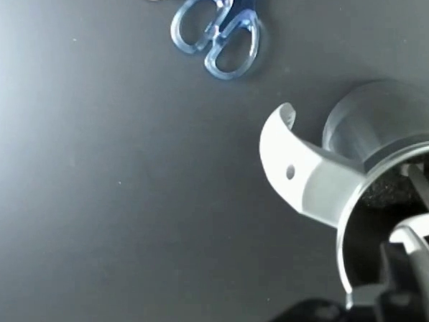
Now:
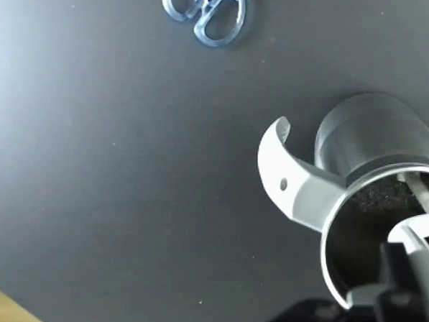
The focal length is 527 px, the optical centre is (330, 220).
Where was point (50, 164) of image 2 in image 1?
[52, 206]
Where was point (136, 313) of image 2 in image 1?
out of view
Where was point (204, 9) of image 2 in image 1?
[215, 40]
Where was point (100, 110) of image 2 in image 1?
[104, 148]
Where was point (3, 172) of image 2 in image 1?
[1, 215]
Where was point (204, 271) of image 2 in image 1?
[217, 314]
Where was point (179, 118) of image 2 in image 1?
[189, 154]
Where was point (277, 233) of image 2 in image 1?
[294, 273]
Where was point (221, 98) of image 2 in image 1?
[234, 133]
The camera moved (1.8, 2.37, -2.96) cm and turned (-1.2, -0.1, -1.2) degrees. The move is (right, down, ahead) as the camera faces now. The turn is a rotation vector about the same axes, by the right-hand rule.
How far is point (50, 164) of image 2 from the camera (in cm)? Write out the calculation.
In image 1: (52, 206)
Lens distortion: small
Corrected for the turn = (52, 206) rotated by (1.2, 0.1, 1.2) degrees = (53, 189)
Disparity in y = 189 - 164 = 25 px
Pixels from centre = 189 - 220 = -31 px
Depth = (focal length * move down - pixels from centre * move ahead) / disparity = (527 * 2.37 - (-31) * (-2.96)) / 25 = (1248.99 - 91.76) / 25 = 1157.23 / 25 = 46.3 cm
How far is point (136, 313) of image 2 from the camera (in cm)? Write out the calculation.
In image 1: out of view, so can't triangulate
Depth by eye ≈ 52.3 cm
